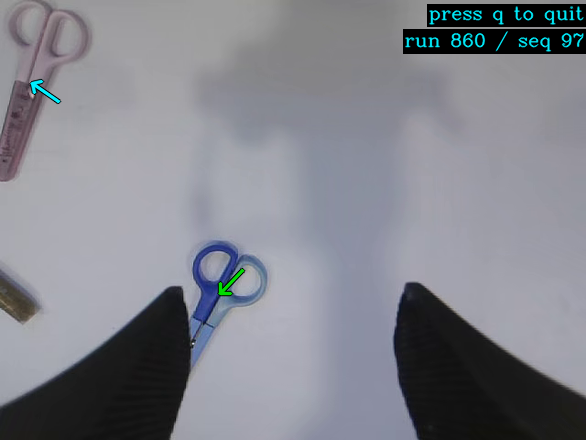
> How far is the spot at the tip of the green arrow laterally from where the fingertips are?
The left/right gap between the gripper fingers and the spot at the tip of the green arrow measures 5 cm to the left.
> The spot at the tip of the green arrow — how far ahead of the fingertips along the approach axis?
Ignoring sideways offset, the spot at the tip of the green arrow is ahead of the fingertips along the gripper's pointing direction by 16 cm.
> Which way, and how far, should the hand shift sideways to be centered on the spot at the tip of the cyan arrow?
Relative to the jaws, the side-to-side position of the spot at the tip of the cyan arrow is 17 cm to the left.
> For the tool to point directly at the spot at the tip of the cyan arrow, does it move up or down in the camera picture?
In this camera frame, the fingers aim at the spot at the tip of the cyan arrow once they move up.
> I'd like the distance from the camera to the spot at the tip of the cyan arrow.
Relative to the camera, the spot at the tip of the cyan arrow sits at a depth of 31 cm.
